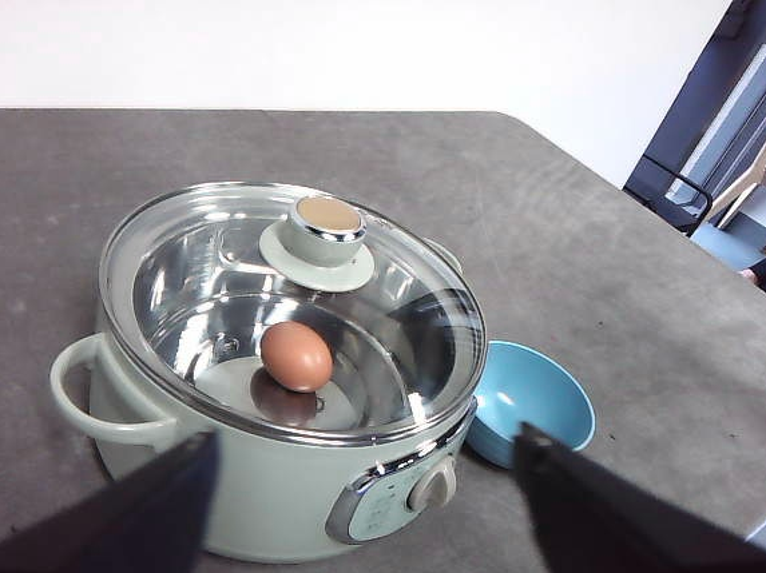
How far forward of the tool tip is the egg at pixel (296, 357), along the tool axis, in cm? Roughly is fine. 26 cm from the fingertips.
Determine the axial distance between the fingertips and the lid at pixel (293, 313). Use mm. About 332 mm along the axis.
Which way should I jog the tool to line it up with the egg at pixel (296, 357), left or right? Looks like left.
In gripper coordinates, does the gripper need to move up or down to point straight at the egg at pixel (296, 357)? You'd move down.
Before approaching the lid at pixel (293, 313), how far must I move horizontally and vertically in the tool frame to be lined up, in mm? Go 59 mm left and 88 mm down.
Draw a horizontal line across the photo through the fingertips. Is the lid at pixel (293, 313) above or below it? The lid at pixel (293, 313) appears above the fingertips in the photo.
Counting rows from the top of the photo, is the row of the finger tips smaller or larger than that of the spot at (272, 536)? The row number is smaller for the finger tips.
